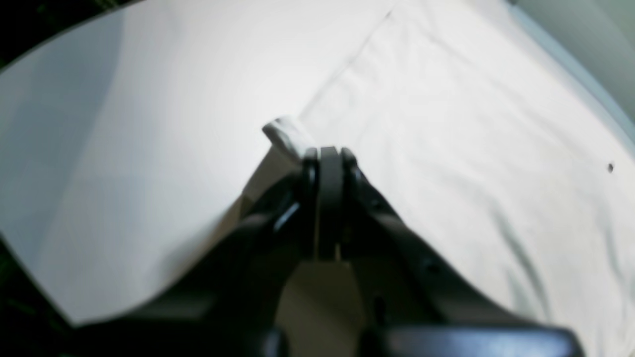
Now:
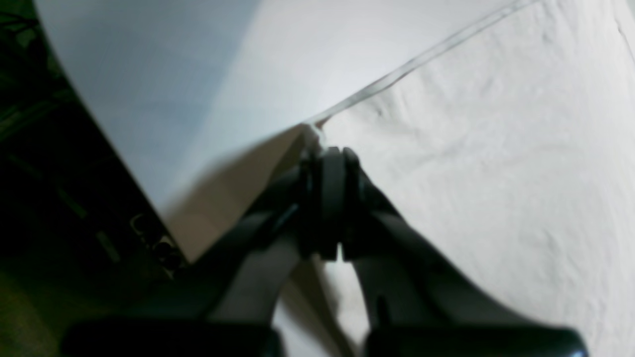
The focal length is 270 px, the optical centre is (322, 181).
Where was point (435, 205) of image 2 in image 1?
hidden
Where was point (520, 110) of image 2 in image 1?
[331, 126]
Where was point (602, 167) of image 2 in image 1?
[432, 142]
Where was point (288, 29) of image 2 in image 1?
[112, 135]
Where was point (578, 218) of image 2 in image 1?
[418, 188]
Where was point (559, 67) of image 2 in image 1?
[363, 85]
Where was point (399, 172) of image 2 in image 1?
[223, 202]
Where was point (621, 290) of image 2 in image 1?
[492, 233]
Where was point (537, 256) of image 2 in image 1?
hidden
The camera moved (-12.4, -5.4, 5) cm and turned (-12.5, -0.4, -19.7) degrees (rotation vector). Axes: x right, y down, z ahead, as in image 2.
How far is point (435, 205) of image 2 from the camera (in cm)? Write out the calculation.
Same point in image 1: hidden, so can't triangulate
Depth by eye ≈ 18.1 cm
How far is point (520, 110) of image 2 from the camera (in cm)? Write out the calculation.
Same point in image 1: (331, 126)
Lens distortion: small
Without the rotation = (331, 126) rotated by (12.5, 0.4, 19.7) degrees = (363, 69)
Parallax in x = 363 − 520 = -157 px
Pixels from centre = 363 − 322 = 41 px
Depth = (focal length × move right − pixels from centre × move ahead) ÷ parallax = (270 × (-12.4) − 41 × 5) ÷ (-157) = (-3348 − 205) ÷ (-157) = -3553 ÷ (-157) = 22.6 cm
